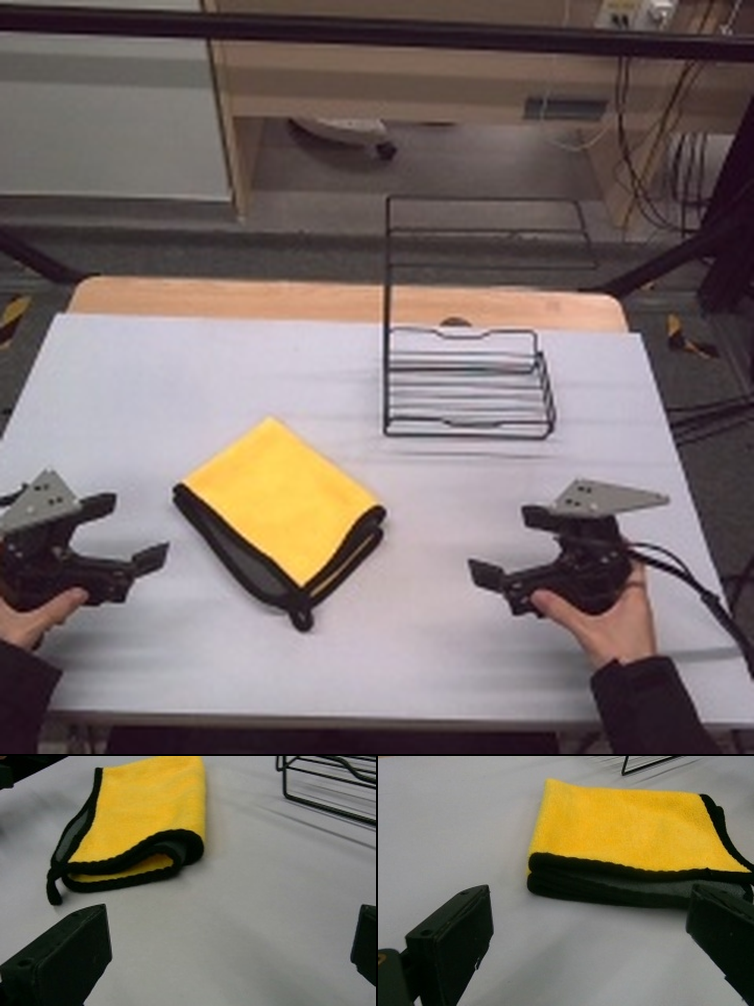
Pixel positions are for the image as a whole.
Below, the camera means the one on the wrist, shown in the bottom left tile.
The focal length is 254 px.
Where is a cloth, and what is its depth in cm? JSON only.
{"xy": [140, 813], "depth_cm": 26.5}
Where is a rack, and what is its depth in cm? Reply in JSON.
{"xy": [368, 791], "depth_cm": 24.0}
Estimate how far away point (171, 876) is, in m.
0.228
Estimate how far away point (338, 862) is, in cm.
19.7
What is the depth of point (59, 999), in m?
0.063
